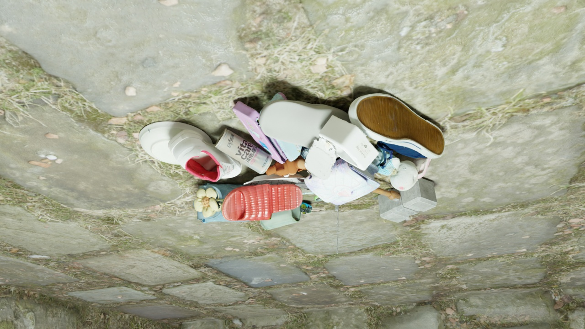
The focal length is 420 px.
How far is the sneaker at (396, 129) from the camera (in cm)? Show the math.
Edge pixels: (355, 99), (438, 157)
True span across the line of sight ≈ 23.2 cm
Span in the image = √((438 - 355)² + (157 - 99)²) = 101 px
Depth = focal length × true span / span in the image = 420 × 23.2 / 101 = 96.5 cm
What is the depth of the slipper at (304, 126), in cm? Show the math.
Edge pixels: (262, 109), (349, 121)
True span across the line of sight ≈ 19.5 cm
Span in the image = √((349 - 262)² + (121 - 109)²) = 88 px
Depth = focal length × true span / span in the image = 420 × 19.5 / 88 = 93.1 cm
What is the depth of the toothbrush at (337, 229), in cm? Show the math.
Edge pixels: (337, 205), (337, 254)
True span across the line of sight ≈ 15.7 cm
Span in the image = 254 - 205 = 49 px
Depth = focal length × true span / span in the image = 420 × 15.7 / 49 = 134.6 cm
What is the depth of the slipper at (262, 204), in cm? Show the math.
Edge pixels: (223, 202), (302, 201)
True span across the line of sight ≈ 22.4 cm
Span in the image = √((302 - 223)² + (202 - 201)²) = 79 px
Depth = focal length × true span / span in the image = 420 × 22.4 / 79 = 119.1 cm
